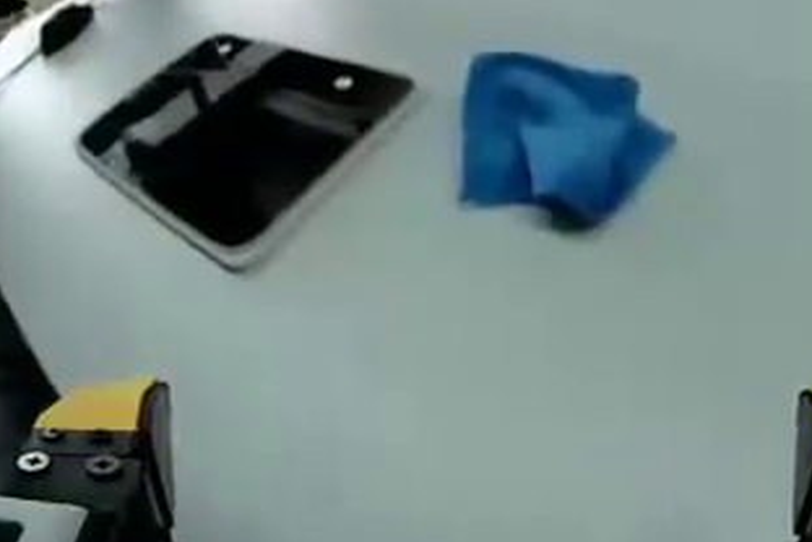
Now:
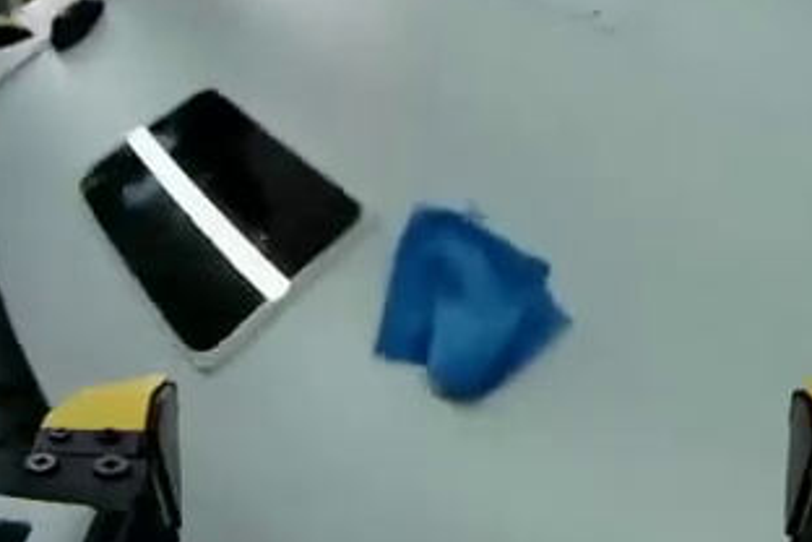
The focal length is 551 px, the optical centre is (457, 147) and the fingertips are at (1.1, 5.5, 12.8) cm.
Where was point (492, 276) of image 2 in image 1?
[578, 101]
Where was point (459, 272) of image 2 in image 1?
[541, 100]
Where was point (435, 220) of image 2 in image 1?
[502, 60]
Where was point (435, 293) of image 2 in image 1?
[520, 122]
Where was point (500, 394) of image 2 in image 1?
[616, 215]
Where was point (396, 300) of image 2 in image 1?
[477, 140]
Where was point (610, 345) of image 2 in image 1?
[714, 166]
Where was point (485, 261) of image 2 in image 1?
[566, 89]
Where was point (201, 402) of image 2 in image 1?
[244, 300]
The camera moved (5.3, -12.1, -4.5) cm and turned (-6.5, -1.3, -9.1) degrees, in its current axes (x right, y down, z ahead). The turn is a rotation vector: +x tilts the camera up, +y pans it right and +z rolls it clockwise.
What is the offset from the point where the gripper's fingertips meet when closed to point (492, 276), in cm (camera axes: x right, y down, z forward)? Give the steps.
In image 1: (578, 101)
Lens distortion: small
Corrected for the turn = (578, 101) rotated by (6.5, 1.3, 9.1) degrees = (604, 58)
Shift in y = 58 - 276 = -218 px
Pixels from centre = 58 - 147 = -89 px
Depth = (focal length * move down - pixels from centre * move ahead) / shift = (551 * (-12.1) - (-89) * (-4.5)) / (-218) = (-6667.1 - 400.5) / (-218) = -7067.6 / (-218) = 32.4 cm
Right of the camera = (x - centre x) * depth / focal length = (492 - 457) * 32.4 / 551 = 2.1 cm
Down from the camera = (y - centre y) * depth / focal length = (276 - 147) * 32.4 / 551 = 7.6 cm
From the fingertips = (right, down, depth) - fingertips = (2.1, 7.6, 32.4) - (1.1, 5.5, 12.8) = (1.0, 2.1, 19.6) cm
Between the fingers? no
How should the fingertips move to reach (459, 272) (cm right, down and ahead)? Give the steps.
In image 1: (541, 100)
Lens distortion: small
Corrected for the turn = (541, 100) rotated by (6.5, 1.3, 9.1) degrees = (567, 51)
Shift in y = 51 - 272 = -221 px
Pixels from centre = 51 - 147 = -96 px
Depth = (focal length * move down - pixels from centre * move ahead) / shift = (551 * (-12.1) - (-96) * (-4.5)) / (-221) = (-6667.1 - 432) / (-221) = -7099.1 / (-221) = 32.1 cm
Right of the camera = (x - centre x) * depth / focal length = (459 - 457) * 32.1 / 551 = 0.1 cm
Down from the camera = (y - centre y) * depth / focal length = (272 - 147) * 32.1 / 551 = 7.3 cm
From the fingertips = (right, down, depth) - fingertips = (0.1, 7.3, 32.1) - (1.1, 5.5, 12.8) = (-1.0, 1.8, 19.3) cm
Between the fingers? no
